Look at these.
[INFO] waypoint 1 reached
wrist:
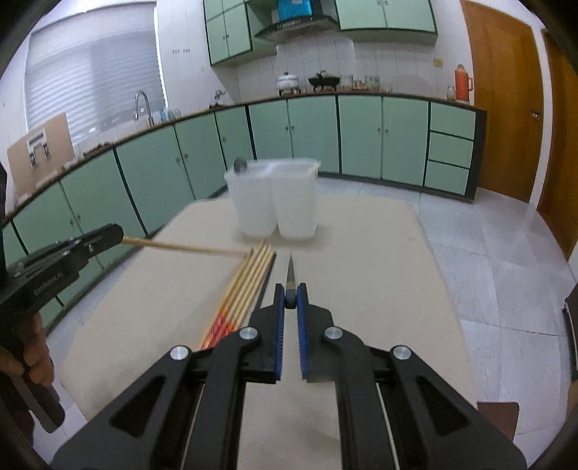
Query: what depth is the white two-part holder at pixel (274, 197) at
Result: It's about 0.34 m away.
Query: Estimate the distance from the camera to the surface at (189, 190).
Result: Depth: 1.59 m.
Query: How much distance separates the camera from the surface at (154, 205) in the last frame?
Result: 1.37 m, roughly.
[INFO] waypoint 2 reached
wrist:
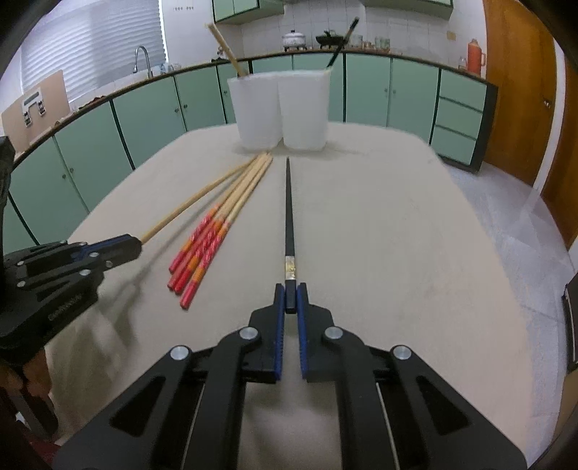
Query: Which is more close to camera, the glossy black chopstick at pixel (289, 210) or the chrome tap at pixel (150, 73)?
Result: Pretty sure it's the glossy black chopstick.
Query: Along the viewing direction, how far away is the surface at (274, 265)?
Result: The surface at (274, 265) sits about 0.17 m away.
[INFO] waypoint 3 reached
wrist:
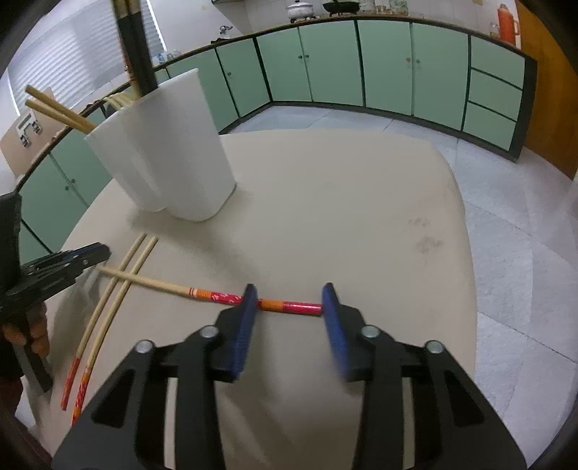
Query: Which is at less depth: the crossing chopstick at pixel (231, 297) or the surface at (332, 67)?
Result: It looks like the crossing chopstick at pixel (231, 297) is nearer.
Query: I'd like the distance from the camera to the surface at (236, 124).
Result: The surface at (236, 124) sits about 1.66 m away.
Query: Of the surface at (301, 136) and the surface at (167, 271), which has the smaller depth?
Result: Should be the surface at (167, 271).
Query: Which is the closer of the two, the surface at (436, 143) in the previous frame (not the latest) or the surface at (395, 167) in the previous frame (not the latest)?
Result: The surface at (395, 167) in the previous frame (not the latest) is nearer.
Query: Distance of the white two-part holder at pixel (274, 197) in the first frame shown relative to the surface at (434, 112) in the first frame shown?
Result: They're about 1.55 m apart.
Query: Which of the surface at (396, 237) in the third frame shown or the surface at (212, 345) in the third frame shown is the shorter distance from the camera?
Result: The nearer one is the surface at (212, 345) in the third frame shown.
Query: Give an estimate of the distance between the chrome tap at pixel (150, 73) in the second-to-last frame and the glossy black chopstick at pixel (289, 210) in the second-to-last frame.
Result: The distance is about 2.05 m.
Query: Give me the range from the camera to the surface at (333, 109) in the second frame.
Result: Close to 1.61 m.
